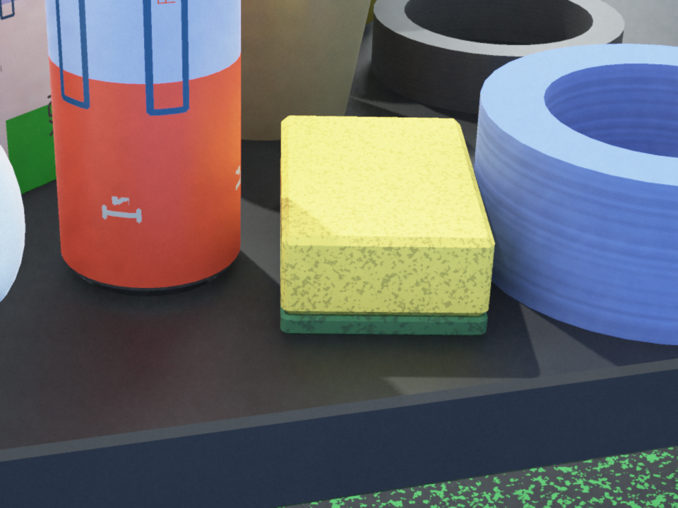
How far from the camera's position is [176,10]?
36.6 cm

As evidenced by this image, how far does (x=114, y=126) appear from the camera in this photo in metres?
0.38

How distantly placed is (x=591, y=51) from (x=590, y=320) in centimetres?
10.8

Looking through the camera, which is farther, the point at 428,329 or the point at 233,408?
the point at 428,329

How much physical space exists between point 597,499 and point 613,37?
93.5 cm

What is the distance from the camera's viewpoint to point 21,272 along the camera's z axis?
0.42m

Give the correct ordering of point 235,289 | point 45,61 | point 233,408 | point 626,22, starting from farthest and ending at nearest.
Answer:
point 626,22 > point 45,61 > point 235,289 > point 233,408

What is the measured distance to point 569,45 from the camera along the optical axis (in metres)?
0.54

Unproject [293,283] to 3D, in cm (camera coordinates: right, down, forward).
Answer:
(-1.2, 0.8, 38.2)

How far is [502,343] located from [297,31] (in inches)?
5.95

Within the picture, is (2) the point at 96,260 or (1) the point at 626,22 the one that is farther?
(1) the point at 626,22

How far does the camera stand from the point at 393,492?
1412 millimetres

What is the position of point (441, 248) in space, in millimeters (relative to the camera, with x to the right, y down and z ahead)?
(27, -2, 379)

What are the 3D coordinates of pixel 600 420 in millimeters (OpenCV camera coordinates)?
(71, 45, 386)

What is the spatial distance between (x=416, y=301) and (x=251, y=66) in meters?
0.14

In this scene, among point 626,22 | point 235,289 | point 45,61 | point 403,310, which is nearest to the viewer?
point 403,310

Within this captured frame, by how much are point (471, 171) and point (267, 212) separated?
0.242ft

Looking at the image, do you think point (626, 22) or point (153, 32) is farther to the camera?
point (626, 22)

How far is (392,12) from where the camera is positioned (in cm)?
56.9

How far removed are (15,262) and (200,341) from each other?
2.61 inches

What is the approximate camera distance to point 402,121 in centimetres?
45.1

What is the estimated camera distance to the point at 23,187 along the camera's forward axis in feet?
1.52

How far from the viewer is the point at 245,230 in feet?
1.46
